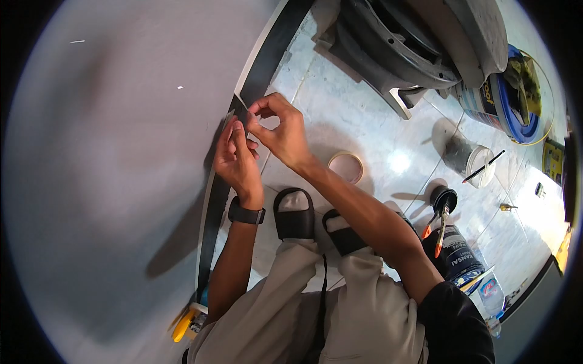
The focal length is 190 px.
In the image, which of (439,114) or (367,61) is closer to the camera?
(367,61)

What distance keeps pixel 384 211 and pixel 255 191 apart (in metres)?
0.214

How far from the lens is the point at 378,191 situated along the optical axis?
43.6cm

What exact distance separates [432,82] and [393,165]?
23.2 centimetres

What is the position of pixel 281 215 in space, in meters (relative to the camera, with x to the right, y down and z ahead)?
(-0.024, 0.091, 0.485)

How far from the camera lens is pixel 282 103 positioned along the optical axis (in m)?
0.277

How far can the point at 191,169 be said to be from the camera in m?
0.280

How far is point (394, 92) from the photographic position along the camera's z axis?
280 mm

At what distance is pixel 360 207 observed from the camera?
28.2 cm

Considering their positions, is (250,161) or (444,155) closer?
(250,161)

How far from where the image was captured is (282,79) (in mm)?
386

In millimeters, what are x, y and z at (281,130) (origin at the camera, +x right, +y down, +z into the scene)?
(-14, -79, 289)

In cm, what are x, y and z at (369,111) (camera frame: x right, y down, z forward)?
(17.6, -15.4, 37.1)

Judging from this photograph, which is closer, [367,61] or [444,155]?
[367,61]

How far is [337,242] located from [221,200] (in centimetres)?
34.9

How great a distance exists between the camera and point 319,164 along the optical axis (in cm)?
31.5

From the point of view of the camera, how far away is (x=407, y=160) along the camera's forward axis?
39.0 cm

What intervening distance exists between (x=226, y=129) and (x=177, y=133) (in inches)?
4.12

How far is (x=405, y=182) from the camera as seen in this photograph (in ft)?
1.344

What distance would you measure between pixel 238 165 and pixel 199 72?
0.155 meters

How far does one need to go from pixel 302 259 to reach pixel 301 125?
268 millimetres
